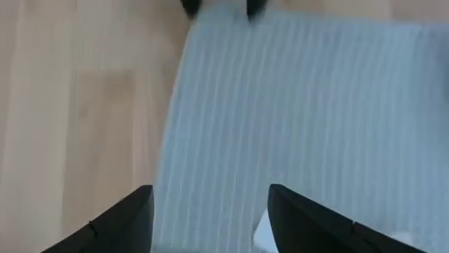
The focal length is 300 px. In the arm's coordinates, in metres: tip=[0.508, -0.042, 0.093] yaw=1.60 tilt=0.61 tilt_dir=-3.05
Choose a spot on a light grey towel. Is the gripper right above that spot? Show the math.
Light grey towel: pixel (324, 104)
Going straight down, the gripper lands at: (207, 212)
Offset right in the picture ≈ 0.080 m
Offset up in the picture ≈ 0.071 m
Picture right, in the arm's axes = (cos(yaw), sin(yaw)) = (cos(1.60), sin(1.60)) = (-0.029, 1.000)
Picture up, in the arm's axes = (-sin(yaw), cos(yaw)) = (-1.000, -0.029)
Move = offset right × picture right + offset up × picture up = 0.080 × (-0.029, 1.000) + 0.071 × (-1.000, -0.029) = (-0.073, 0.078) m
New position = tip + move = (0.508, -0.042) + (-0.073, 0.078) = (0.435, 0.036) m
Length of the move = √((-0.073)² + 0.078²) = 0.107 m
Lined up (within 0.02 m)? 0.107 ≥ 0.02, so no
